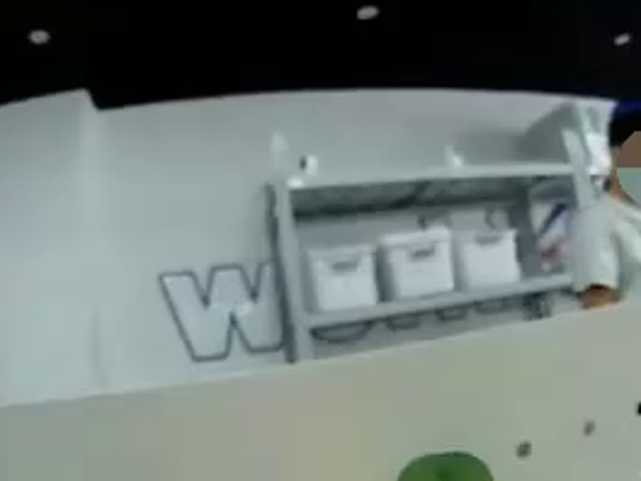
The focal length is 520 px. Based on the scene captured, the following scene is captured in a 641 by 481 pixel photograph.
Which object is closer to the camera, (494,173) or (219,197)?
(494,173)

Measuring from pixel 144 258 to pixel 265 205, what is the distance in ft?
2.27

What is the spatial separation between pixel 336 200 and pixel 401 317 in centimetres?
66.1

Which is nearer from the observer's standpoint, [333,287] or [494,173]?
[333,287]

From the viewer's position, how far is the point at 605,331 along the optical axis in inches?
5.95

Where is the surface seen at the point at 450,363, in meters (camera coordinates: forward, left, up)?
(0.141, -0.036, -0.035)

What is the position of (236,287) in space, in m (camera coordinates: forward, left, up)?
(2.594, 0.429, -0.232)

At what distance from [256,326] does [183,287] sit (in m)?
0.42

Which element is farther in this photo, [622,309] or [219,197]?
[219,197]

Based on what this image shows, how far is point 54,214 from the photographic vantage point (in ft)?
7.94

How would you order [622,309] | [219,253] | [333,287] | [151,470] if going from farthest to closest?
[219,253], [333,287], [622,309], [151,470]

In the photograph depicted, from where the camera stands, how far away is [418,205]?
2.73 m

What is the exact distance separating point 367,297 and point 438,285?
1.007 ft

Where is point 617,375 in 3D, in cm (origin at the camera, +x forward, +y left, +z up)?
(14.8, -9.8, -4.5)

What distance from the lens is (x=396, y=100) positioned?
9.749ft

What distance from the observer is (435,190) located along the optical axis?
99.91 inches

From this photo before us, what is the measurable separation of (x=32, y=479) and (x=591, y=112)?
3.02m

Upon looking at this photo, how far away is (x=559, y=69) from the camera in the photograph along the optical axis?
2903 mm

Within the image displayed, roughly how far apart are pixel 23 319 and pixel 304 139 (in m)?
1.77

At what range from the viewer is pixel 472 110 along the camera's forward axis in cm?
303.3

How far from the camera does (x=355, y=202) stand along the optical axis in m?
2.51

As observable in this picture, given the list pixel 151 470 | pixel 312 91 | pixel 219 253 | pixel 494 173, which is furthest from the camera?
pixel 312 91

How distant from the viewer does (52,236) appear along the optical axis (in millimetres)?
2389
